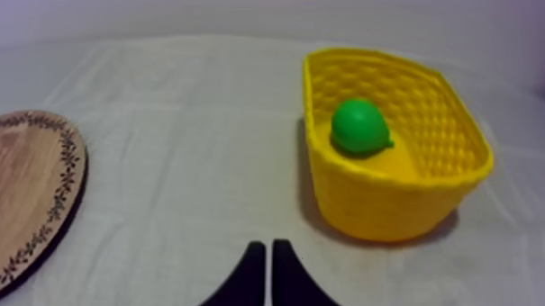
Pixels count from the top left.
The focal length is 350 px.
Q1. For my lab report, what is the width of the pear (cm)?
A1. Roughly 6.6 cm.

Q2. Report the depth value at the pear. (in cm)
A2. 37.6 cm.

